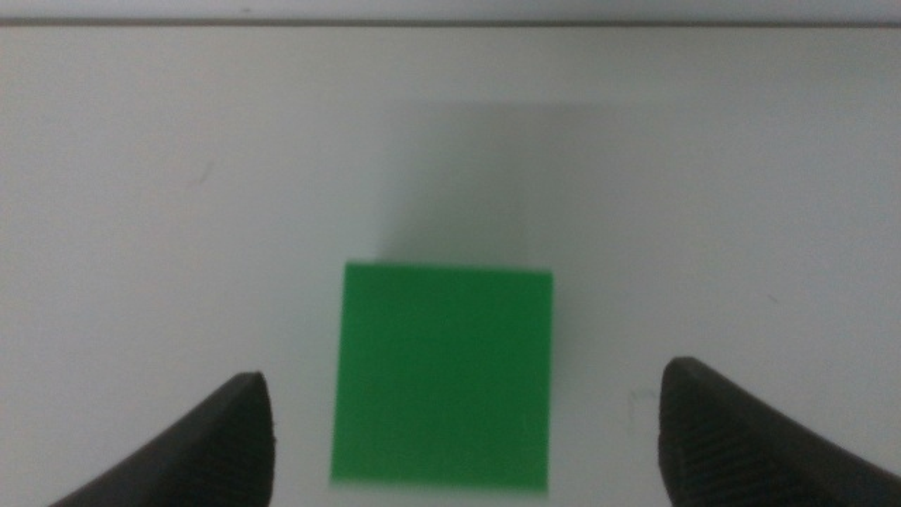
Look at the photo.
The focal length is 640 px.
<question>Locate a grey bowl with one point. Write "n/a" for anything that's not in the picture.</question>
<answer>n/a</answer>
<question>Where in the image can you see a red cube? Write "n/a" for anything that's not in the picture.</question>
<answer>n/a</answer>
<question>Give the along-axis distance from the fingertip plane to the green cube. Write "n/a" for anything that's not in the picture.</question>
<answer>about 3.0 cm</answer>
